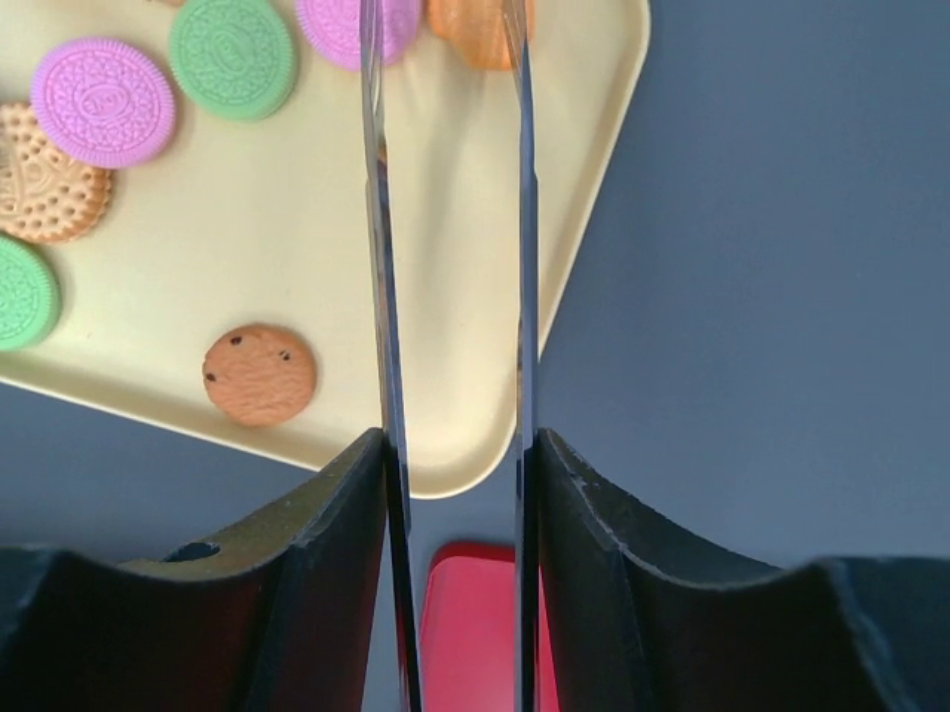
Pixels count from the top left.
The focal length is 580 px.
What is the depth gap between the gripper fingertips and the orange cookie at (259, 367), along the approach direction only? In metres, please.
0.065m
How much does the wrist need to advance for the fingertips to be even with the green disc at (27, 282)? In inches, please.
3.2in
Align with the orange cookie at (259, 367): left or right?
left
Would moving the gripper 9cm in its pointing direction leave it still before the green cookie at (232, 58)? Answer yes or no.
yes
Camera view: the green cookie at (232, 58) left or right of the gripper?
left
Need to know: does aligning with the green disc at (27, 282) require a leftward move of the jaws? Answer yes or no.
yes
